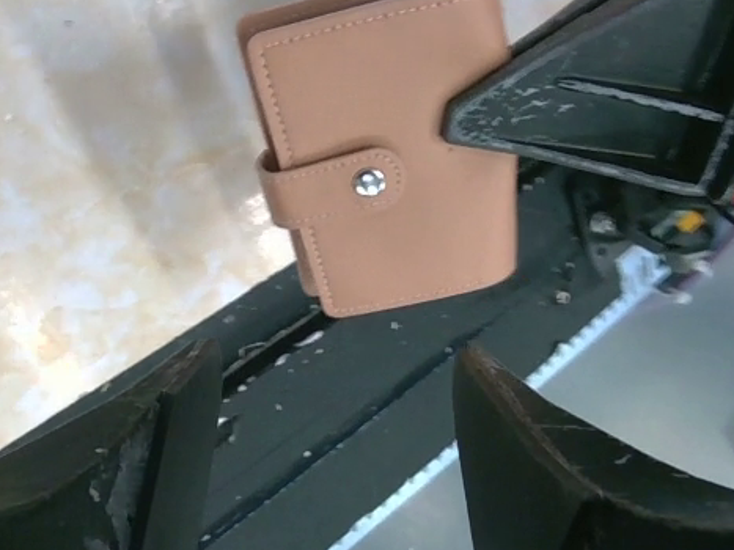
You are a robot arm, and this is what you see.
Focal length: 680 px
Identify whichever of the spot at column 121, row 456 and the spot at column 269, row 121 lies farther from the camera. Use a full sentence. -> Looking at the spot at column 121, row 456 and the spot at column 269, row 121, the one further back is the spot at column 269, row 121.
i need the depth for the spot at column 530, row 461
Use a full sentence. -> From the viewpoint of this photo, the spot at column 530, row 461 is 90 mm away.
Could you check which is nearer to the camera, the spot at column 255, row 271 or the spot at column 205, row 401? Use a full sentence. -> Checking the spot at column 255, row 271 against the spot at column 205, row 401, the one with less depth is the spot at column 205, row 401.
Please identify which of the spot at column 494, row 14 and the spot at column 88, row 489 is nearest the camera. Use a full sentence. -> Measured from the camera, the closer of the spot at column 494, row 14 and the spot at column 88, row 489 is the spot at column 88, row 489.
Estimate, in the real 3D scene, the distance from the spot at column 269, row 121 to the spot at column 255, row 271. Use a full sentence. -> In the real scene, the spot at column 269, row 121 and the spot at column 255, row 271 are separated by 121 mm, point to point.
